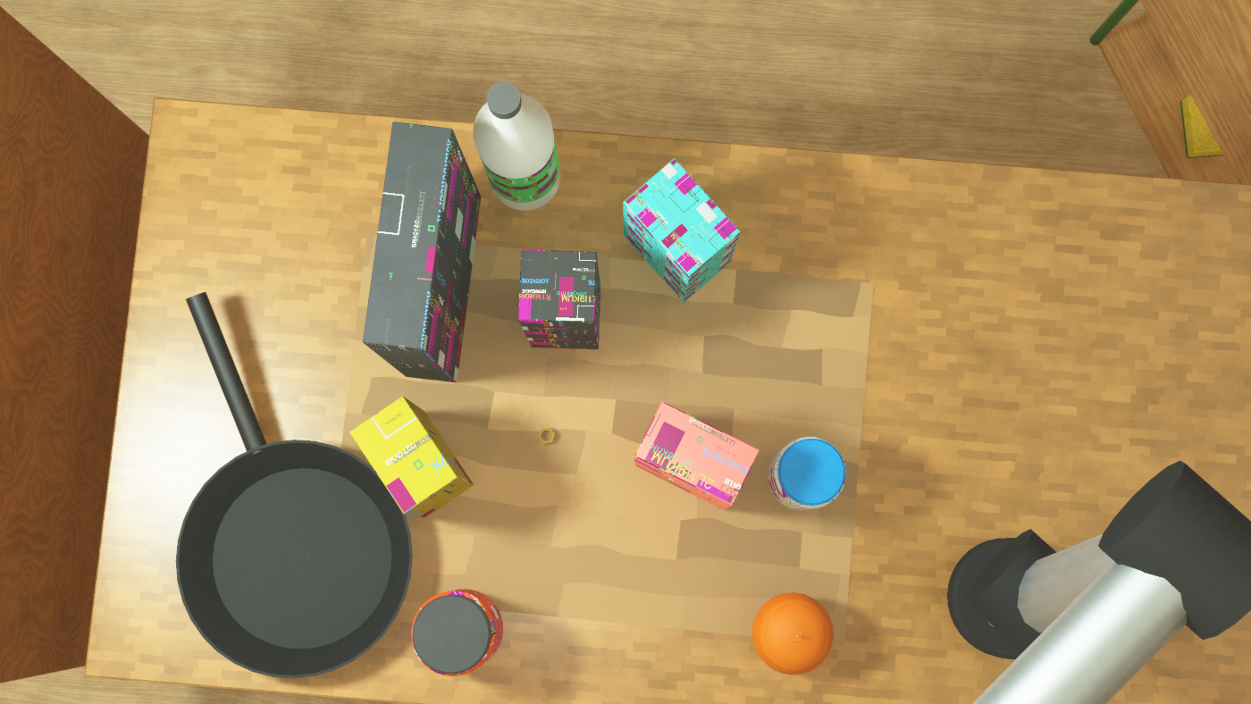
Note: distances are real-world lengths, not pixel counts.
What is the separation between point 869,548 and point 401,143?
0.645 metres

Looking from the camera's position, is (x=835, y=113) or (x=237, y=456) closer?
(x=237, y=456)

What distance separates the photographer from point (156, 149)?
1.761m

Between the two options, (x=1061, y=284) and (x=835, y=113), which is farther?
(x=835, y=113)

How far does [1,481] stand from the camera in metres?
1.619

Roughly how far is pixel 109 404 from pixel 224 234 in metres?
0.314

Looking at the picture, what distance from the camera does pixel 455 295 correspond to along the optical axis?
1628 mm

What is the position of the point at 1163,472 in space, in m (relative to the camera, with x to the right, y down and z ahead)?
(0.423, 0.094, 1.288)

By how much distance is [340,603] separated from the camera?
5.565ft

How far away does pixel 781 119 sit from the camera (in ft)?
8.264

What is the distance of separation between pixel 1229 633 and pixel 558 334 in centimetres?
75.8

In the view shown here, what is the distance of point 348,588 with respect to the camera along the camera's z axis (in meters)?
1.698

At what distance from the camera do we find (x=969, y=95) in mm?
2523

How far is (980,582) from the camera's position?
5.170 feet

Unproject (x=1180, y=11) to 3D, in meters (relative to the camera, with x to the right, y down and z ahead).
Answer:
(0.781, -0.479, 2.308)

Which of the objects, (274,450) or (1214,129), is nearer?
(274,450)

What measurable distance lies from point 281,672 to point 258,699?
0.810 meters
